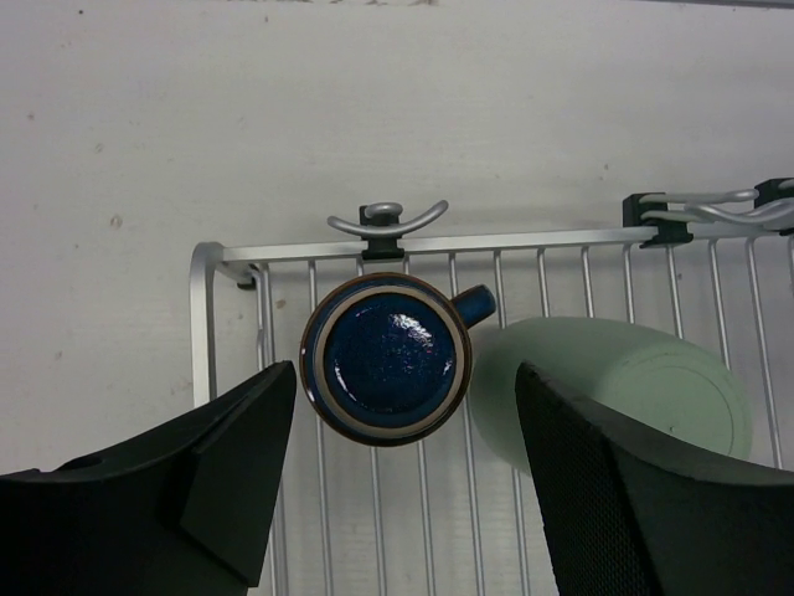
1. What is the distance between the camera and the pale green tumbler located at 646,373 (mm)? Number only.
145
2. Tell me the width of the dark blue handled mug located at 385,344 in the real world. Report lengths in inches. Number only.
2.3
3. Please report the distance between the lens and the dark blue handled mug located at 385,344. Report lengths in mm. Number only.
164
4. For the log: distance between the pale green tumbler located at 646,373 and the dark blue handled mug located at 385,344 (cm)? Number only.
8.2
